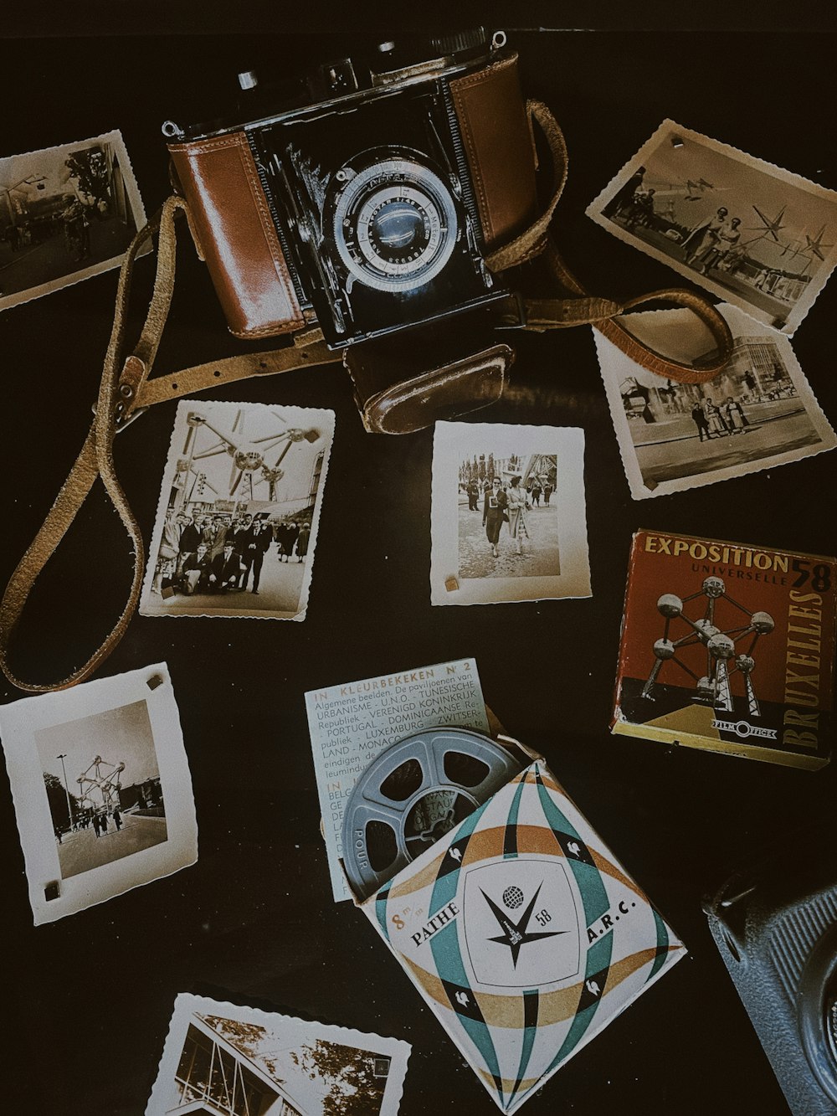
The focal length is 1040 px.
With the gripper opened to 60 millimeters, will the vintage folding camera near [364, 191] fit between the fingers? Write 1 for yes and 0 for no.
0
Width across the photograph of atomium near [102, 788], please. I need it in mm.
62
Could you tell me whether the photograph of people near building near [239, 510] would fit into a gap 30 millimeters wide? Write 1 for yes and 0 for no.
0
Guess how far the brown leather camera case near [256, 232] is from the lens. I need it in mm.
381
